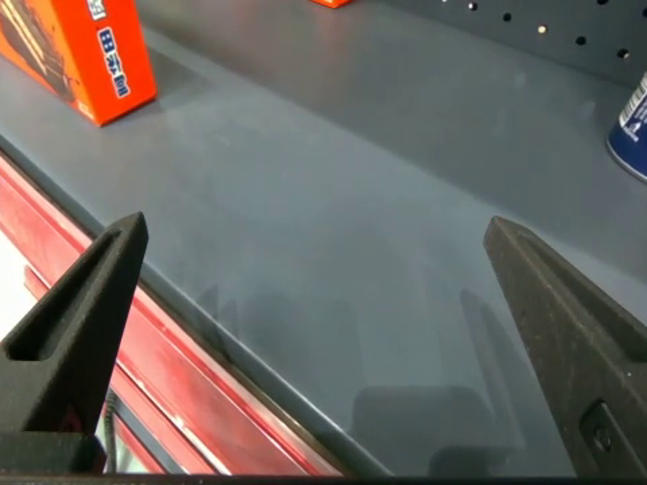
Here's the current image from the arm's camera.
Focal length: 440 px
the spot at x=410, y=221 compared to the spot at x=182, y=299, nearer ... The spot at x=182, y=299
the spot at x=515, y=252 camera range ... 114 millimetres
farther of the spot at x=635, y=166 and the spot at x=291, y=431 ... The spot at x=635, y=166
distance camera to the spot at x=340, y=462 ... 156 millimetres
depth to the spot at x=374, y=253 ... 214 millimetres
